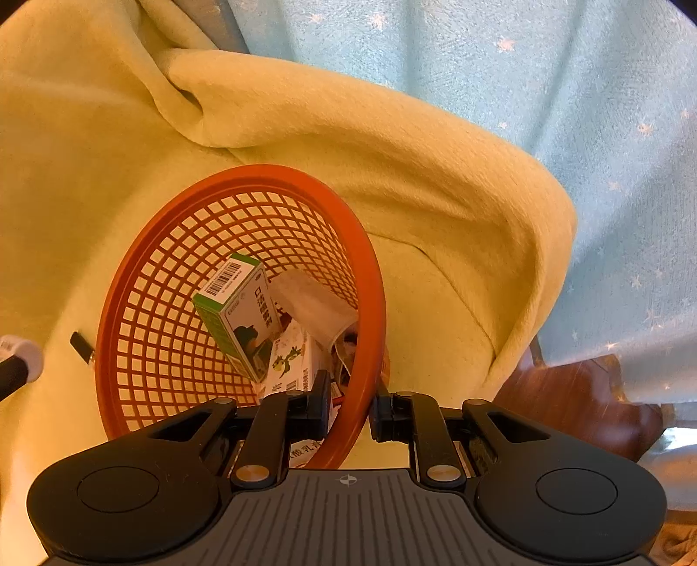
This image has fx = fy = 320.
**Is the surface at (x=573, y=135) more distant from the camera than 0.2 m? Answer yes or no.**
Yes

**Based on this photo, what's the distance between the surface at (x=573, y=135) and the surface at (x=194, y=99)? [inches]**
20.1 in

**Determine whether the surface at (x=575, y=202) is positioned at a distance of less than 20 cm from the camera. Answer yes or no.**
No

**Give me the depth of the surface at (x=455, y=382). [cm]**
32.8 cm

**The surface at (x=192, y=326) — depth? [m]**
0.222 m

